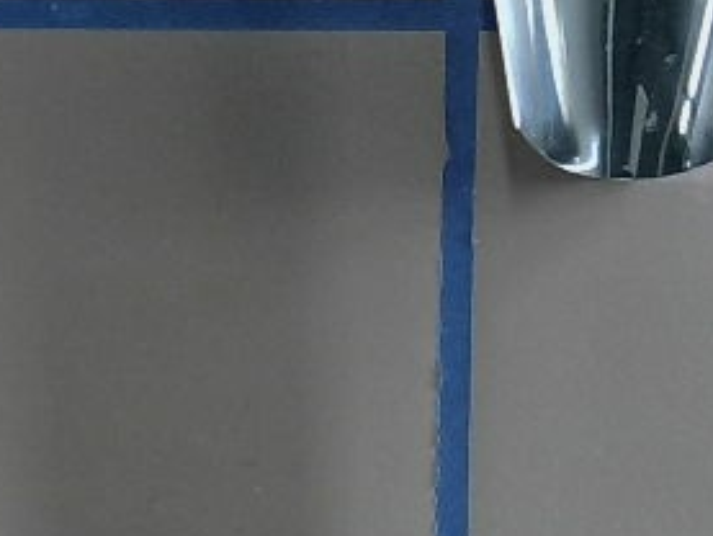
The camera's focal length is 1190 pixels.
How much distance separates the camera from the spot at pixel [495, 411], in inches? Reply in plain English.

The estimated depth of the spot at pixel [495, 411] from the camera is 14.3 in.

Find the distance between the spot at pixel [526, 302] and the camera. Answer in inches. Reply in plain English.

Measured from the camera, the spot at pixel [526, 302] is 14.3 in away.

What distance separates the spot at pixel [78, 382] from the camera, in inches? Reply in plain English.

Measured from the camera, the spot at pixel [78, 382] is 14.8 in away.

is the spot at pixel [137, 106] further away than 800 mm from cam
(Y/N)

N.

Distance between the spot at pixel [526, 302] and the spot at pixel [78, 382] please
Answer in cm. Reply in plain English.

The distance separating the spot at pixel [526, 302] and the spot at pixel [78, 382] is roughly 14.2 cm.

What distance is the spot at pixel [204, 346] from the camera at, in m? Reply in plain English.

The camera is separated from the spot at pixel [204, 346] by 0.372 m.

